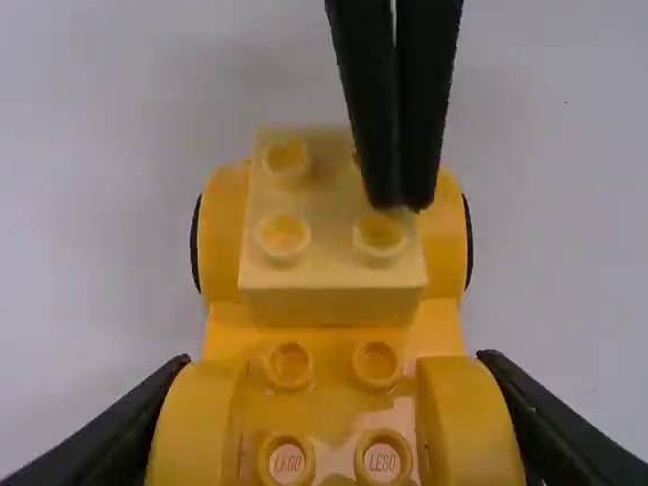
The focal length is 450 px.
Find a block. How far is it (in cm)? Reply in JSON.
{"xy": [320, 251], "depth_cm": 7.7}
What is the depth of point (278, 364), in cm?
8.3
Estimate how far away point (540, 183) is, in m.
0.14
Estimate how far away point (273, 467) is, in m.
0.07
